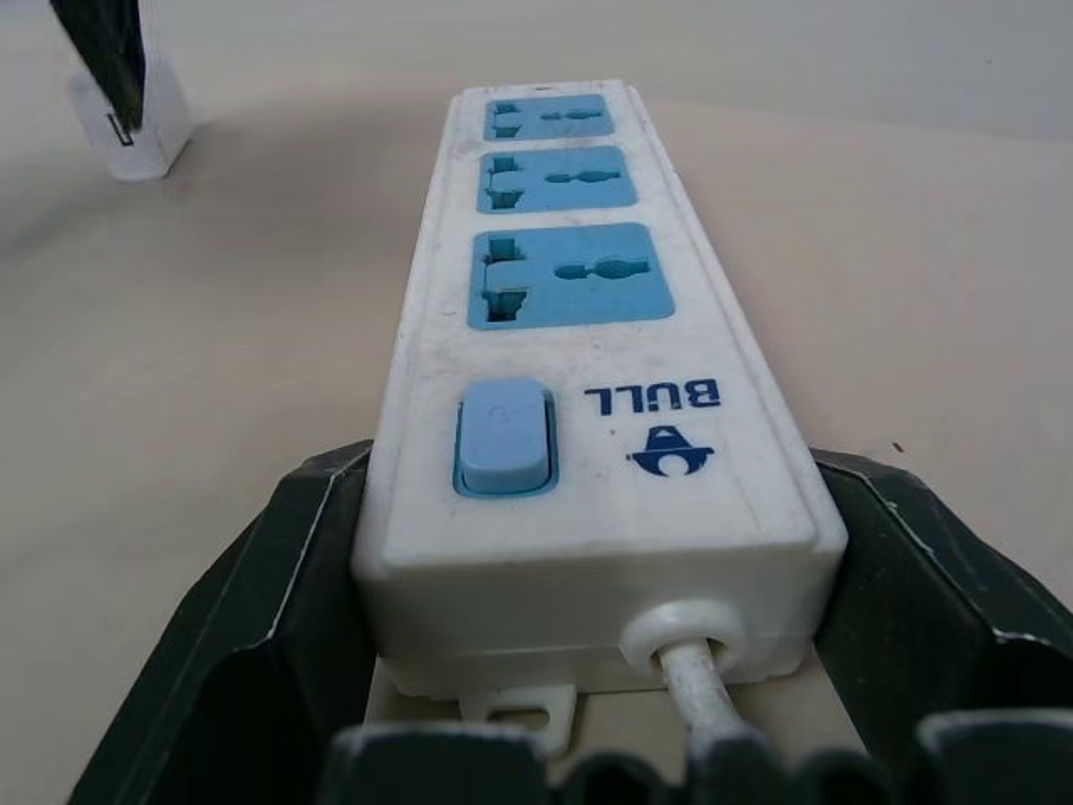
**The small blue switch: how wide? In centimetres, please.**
1.1

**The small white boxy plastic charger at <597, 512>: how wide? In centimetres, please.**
5.8

